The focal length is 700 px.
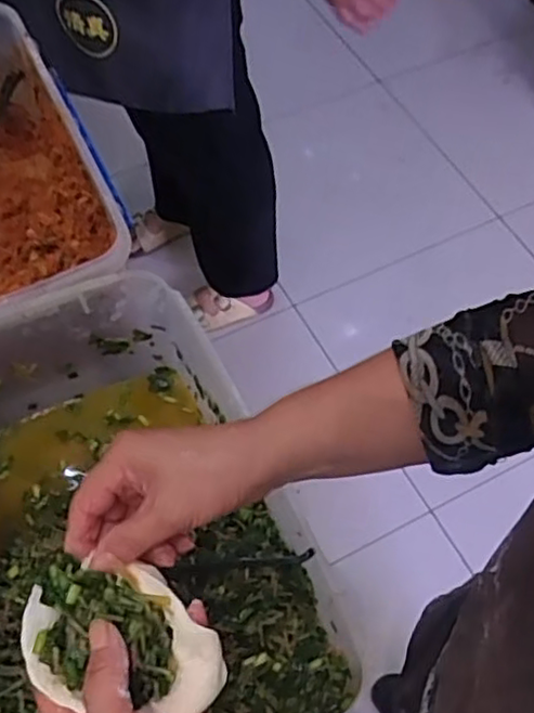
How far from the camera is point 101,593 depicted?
1.243 feet

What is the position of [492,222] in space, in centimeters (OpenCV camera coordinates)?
(63.9, -35.5, 199.4)

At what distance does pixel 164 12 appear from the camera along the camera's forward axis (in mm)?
1192

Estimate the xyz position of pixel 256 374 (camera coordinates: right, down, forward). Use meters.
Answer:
(-0.021, 0.063, 1.801)

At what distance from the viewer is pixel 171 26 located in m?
1.208

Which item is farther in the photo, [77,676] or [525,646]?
[77,676]

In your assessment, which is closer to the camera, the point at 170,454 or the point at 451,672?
the point at 451,672

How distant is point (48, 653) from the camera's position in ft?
1.174

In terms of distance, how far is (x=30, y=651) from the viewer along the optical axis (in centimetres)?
35.8

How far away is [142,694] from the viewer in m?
0.359

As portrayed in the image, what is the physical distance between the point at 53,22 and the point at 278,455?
1029 mm

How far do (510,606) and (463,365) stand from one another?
0.145m

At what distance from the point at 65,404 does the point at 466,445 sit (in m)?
0.477

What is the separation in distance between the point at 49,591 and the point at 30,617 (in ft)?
0.054

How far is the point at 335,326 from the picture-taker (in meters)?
2.184

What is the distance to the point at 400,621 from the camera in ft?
4.188

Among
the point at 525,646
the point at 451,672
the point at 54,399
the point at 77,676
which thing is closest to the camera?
the point at 525,646

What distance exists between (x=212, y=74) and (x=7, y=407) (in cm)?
78.4

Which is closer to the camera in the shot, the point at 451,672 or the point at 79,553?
the point at 451,672

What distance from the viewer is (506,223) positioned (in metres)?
2.001

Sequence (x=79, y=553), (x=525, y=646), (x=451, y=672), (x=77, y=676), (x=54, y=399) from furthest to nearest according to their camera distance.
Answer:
(x=54, y=399), (x=79, y=553), (x=77, y=676), (x=451, y=672), (x=525, y=646)

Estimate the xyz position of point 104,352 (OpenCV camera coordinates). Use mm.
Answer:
(-155, 4, 702)

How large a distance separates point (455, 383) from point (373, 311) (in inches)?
71.50
